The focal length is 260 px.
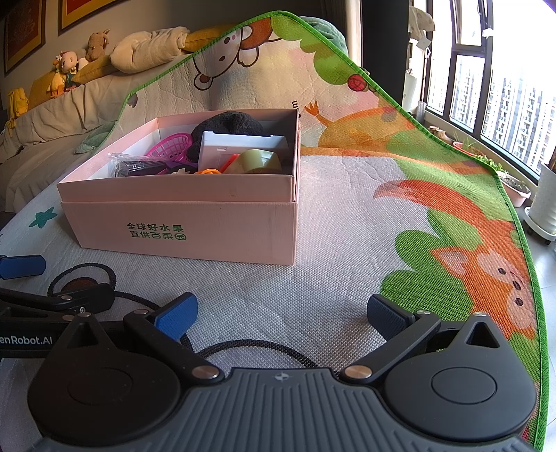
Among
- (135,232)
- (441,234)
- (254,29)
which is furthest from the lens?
(254,29)

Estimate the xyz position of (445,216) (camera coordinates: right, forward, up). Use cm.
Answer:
(17.0, 23.2, 1.9)

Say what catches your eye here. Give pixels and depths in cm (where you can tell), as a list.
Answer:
- window (514, 87)
- pink cardboard box (195, 229): 16.5 cm
- black cord (244, 343)
- white flat box (240, 146): 20.3 cm
- black plush toy (229, 127): 25.2 cm
- magenta basket (170, 148): 27.7 cm

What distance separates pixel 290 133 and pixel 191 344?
0.767 ft

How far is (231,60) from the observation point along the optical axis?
50.3 centimetres

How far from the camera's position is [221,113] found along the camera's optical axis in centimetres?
26.4

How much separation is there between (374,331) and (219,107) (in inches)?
23.94

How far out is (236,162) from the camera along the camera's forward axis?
19.7 centimetres

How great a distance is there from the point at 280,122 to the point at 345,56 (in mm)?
341

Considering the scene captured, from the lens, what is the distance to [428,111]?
276.6cm

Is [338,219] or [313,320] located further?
[338,219]

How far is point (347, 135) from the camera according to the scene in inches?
19.35

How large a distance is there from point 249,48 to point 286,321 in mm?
580

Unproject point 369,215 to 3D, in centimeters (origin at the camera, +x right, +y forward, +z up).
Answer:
(8.0, 23.1, 1.9)

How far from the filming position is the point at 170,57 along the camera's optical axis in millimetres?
884

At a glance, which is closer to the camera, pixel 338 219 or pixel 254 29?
pixel 338 219

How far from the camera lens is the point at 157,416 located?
36 mm

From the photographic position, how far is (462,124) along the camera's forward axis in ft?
7.136
